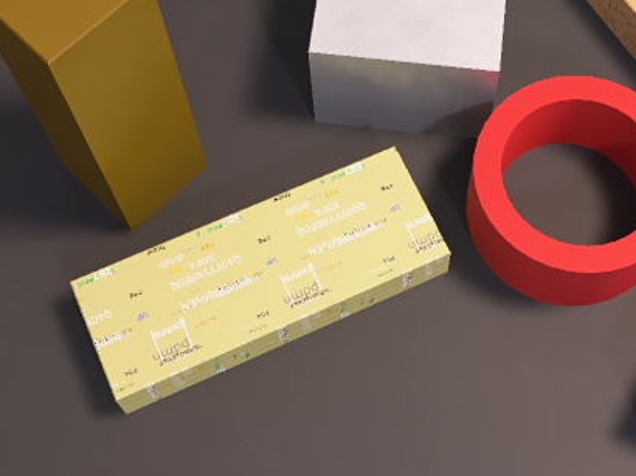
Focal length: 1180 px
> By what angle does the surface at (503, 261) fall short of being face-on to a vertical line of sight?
90°
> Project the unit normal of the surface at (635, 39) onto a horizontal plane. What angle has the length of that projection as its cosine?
0°
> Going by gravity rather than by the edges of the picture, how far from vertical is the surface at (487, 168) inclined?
90°
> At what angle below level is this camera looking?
68°
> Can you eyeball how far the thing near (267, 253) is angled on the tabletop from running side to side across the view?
24°
